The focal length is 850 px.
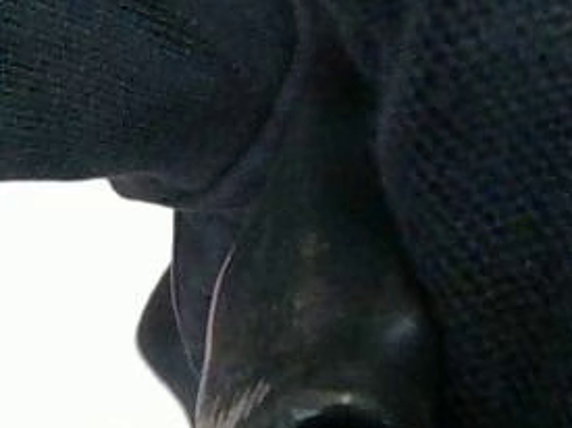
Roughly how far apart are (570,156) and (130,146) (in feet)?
0.198

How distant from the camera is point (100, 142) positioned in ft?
0.326

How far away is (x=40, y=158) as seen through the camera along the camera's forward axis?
0.326ft

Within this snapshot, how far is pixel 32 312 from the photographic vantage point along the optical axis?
35.56 inches

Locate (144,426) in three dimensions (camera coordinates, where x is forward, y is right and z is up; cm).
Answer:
(84.5, -13.4, -20.2)

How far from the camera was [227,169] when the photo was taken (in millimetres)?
106

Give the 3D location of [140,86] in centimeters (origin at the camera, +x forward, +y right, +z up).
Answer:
(9.5, -1.6, 1.5)

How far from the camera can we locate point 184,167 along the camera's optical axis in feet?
0.342

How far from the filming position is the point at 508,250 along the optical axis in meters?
0.055

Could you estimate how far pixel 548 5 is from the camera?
5.1 cm

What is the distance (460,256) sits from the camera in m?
0.056

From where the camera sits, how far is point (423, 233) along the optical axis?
0.056 m

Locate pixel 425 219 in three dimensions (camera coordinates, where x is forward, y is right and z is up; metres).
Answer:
(0.056, 0.009, 0.000)

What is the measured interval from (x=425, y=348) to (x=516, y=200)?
0.012m
